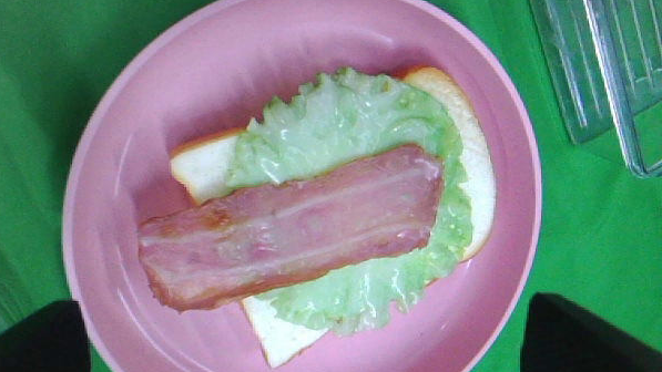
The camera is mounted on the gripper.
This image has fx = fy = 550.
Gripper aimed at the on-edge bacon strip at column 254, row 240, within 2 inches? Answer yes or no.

Yes.

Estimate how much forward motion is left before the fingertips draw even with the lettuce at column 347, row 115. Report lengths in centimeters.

Around 12.1 centimeters.

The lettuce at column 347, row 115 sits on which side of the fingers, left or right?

Right.

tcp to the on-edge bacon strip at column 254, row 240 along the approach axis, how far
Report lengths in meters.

Around 0.099 meters.

